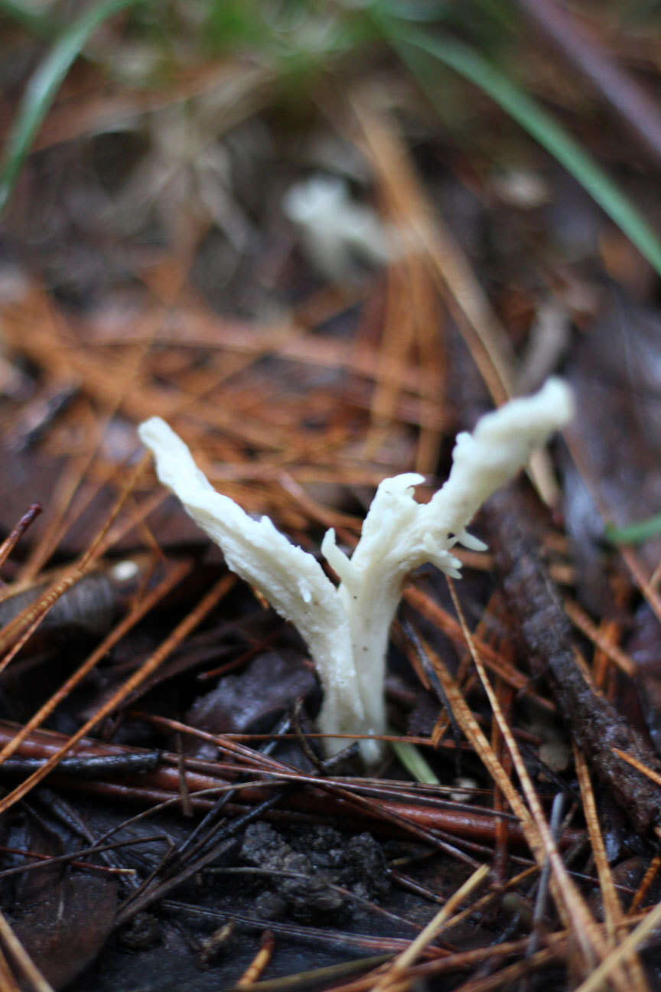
From where the picture was taken, the brown pine needle seen at (542, 828) is about 115 mm away.
